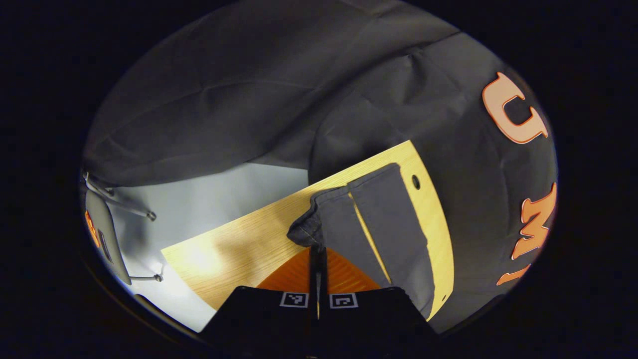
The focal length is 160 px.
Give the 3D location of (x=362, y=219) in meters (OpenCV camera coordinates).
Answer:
(0.094, 0.090, 0.330)

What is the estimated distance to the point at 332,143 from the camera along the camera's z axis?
870 millimetres

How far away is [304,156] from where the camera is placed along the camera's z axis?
103.9 centimetres

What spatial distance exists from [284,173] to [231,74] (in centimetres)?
90.0

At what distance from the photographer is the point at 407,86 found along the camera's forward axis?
0.466 metres

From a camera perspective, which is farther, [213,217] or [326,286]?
[213,217]

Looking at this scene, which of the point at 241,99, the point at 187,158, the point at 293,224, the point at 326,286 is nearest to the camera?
the point at 326,286

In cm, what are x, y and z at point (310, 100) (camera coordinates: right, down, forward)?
(-3.0, -35.7, 53.5)

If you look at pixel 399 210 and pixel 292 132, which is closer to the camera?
pixel 399 210

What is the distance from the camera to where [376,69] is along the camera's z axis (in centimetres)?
45.0

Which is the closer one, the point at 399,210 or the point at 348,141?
the point at 399,210

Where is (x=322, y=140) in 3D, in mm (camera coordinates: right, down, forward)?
(23, -274, 876)

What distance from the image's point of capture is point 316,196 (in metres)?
0.292

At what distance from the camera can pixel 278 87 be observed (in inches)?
15.84

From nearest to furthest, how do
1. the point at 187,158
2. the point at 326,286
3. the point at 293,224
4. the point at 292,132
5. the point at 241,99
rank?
the point at 326,286 < the point at 293,224 < the point at 241,99 < the point at 187,158 < the point at 292,132

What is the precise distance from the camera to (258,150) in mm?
796

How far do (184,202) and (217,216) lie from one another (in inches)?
9.94

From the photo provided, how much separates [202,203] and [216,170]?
0.266 m

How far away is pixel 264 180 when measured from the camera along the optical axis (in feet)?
3.443

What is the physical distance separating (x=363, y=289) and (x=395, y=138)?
2.496 ft

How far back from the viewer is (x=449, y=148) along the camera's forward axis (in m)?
0.468

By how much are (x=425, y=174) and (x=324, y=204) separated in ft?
1.695

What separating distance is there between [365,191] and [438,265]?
521 mm
